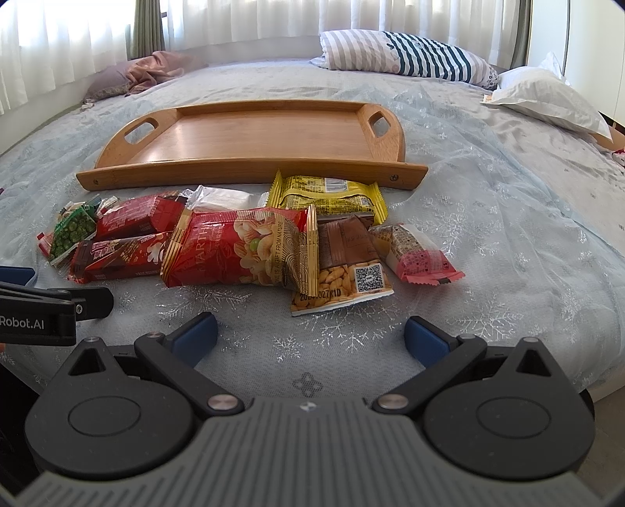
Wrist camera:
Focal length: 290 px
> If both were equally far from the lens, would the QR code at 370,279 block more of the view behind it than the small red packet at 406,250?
no
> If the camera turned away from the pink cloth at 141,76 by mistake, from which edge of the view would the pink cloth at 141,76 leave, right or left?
left
